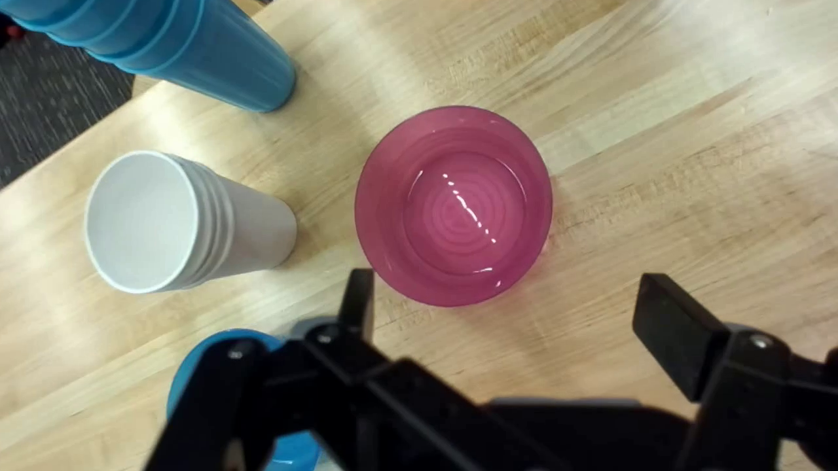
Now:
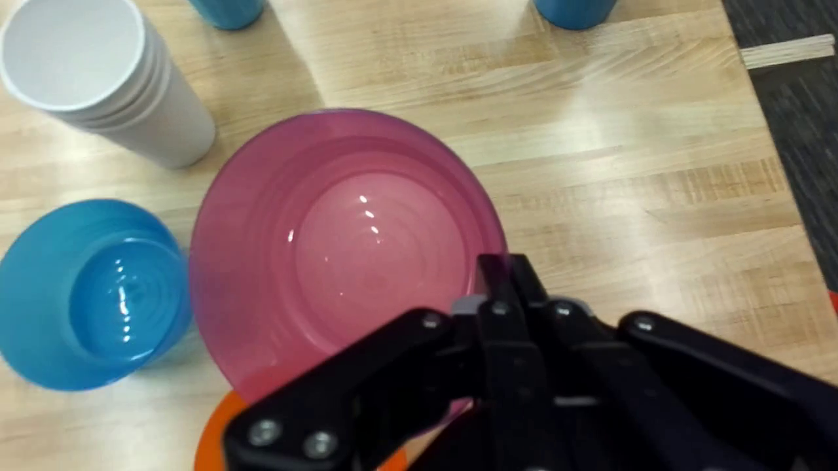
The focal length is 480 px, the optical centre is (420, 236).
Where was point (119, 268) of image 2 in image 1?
hidden
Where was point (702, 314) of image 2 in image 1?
out of view
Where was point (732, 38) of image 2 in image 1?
out of view
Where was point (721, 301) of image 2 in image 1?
out of view
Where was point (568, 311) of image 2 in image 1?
on the gripper
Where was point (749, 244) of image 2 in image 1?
out of view
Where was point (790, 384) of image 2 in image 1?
on the gripper
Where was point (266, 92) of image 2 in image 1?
[328, 161]
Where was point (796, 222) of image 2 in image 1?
out of view
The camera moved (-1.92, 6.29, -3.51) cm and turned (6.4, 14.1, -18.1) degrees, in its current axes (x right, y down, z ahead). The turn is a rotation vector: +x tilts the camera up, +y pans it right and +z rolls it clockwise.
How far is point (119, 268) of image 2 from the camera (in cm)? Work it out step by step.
In image 1: hidden, so can't triangulate
Depth by eye: about 34.2 cm
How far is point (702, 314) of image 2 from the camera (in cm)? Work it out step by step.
In image 1: out of view, so can't triangulate
Depth by eye: about 33.2 cm
